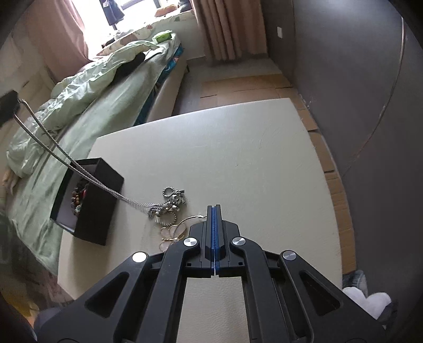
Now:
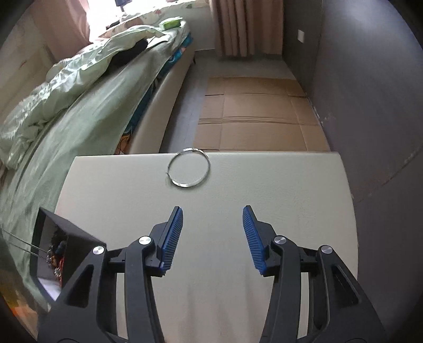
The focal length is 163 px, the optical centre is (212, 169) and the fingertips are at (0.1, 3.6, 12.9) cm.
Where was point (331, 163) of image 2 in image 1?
[288, 105]
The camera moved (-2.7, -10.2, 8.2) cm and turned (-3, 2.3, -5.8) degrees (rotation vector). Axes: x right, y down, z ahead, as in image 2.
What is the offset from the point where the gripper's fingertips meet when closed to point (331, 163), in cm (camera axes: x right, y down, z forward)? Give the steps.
Same point in image 1: (288, 105)
Lens distortion: too large to triangulate
Estimated depth ≈ 15.6 cm
Right of the camera ≈ 14.2 cm
Down from the camera ≈ -0.7 cm
Offset = (right, down, depth) − fingertips = (14.2, -0.7, 15.6) − (0.1, 3.6, 12.9) = (14.1, -4.3, 2.7) cm
Between the fingers? no
